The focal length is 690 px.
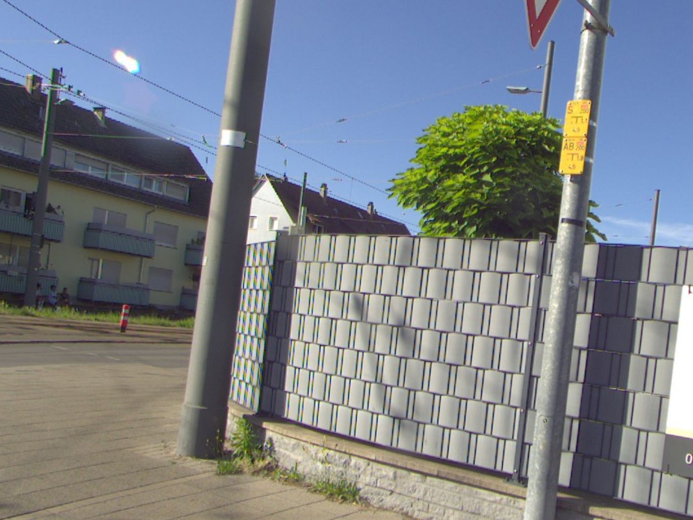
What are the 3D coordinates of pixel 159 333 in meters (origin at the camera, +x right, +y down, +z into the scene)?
(-6.22, 2.45, 24.47)

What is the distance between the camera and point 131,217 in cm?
4397

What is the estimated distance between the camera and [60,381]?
944cm

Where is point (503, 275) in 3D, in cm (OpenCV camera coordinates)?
(99, 9, 424)

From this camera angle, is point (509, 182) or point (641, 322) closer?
point (641, 322)

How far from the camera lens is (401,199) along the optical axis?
23.4ft

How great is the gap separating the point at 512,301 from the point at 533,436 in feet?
2.67

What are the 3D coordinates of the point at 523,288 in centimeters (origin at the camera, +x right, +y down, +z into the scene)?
(110, 17, 416)

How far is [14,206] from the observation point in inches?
1526

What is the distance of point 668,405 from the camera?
139 inches

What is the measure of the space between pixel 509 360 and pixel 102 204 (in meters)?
41.0

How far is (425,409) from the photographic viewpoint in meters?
4.45

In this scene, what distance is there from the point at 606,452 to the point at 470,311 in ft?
4.00

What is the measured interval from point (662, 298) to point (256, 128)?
3.46m

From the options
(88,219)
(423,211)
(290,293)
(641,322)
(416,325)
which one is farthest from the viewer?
(88,219)

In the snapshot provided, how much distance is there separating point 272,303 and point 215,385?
80cm

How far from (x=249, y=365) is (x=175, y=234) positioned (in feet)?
137

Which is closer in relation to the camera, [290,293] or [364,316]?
[364,316]

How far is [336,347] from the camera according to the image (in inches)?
201

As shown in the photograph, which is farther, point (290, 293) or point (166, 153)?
point (166, 153)

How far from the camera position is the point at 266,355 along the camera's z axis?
5.81 m

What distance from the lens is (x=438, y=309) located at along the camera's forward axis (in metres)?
4.54

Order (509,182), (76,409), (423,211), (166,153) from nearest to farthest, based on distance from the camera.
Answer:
(509,182), (423,211), (76,409), (166,153)
